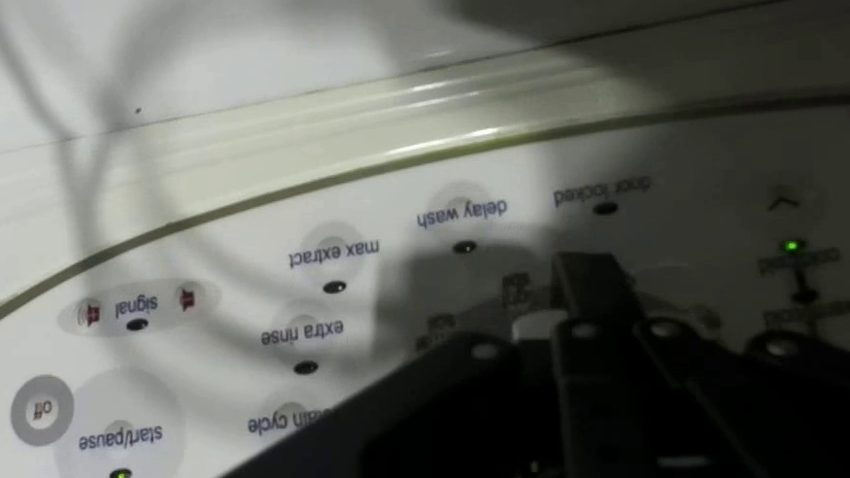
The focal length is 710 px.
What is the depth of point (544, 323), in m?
0.14
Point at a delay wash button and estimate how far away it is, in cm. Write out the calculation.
Location: (43, 405)
Edge pixels: (42, 375), (42, 445)
Apparent span = 445 - 375 = 70 px
Physical span ≈ 1.8 cm
Depth = focal length × physical span / apparent span = 710 × 1.8 / 70 = 18.3 cm
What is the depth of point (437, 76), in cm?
19.7
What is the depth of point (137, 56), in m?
0.19
